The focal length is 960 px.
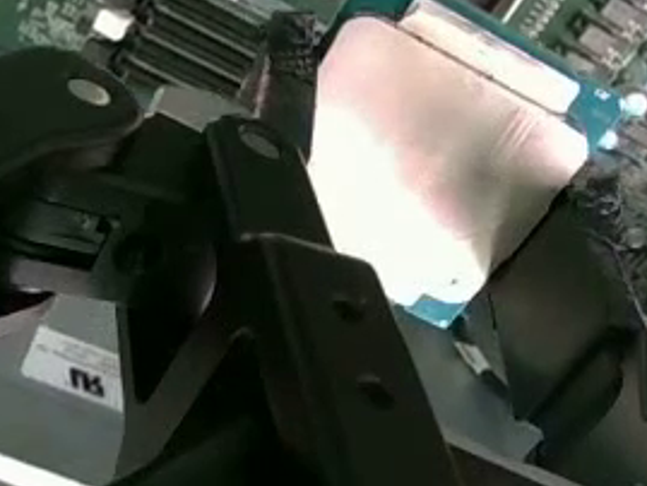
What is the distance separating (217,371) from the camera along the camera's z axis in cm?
9.1

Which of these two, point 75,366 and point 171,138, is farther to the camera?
point 75,366

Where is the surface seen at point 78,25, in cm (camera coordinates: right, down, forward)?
(-7.5, -6.7, 29.3)

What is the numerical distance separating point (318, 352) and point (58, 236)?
37 millimetres

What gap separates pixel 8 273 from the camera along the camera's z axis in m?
0.101

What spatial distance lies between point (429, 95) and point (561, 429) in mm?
51

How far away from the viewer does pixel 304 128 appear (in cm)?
12.4

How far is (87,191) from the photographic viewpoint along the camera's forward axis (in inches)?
3.95

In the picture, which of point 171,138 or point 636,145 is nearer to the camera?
point 171,138

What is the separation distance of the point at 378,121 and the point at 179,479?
8.2 cm

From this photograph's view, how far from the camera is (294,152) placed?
0.112 metres

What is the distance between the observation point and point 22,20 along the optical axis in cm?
29.3

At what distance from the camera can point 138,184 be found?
0.103 metres

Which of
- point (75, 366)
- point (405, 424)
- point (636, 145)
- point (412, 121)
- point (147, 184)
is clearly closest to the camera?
point (405, 424)

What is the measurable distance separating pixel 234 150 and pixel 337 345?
0.034m

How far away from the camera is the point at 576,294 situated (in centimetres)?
13.5

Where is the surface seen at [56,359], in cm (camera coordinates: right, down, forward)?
(-6.2, 2.7, 22.6)

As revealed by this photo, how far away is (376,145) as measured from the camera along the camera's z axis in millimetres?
145

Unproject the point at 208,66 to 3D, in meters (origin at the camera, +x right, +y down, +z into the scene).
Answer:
(-0.036, -0.055, 0.297)

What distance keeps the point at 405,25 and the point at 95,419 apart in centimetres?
12.7

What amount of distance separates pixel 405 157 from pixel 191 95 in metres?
0.037

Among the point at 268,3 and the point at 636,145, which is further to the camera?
the point at 636,145

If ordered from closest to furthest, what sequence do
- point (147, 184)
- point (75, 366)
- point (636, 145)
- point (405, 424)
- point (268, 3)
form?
point (405, 424) < point (147, 184) < point (75, 366) < point (268, 3) < point (636, 145)
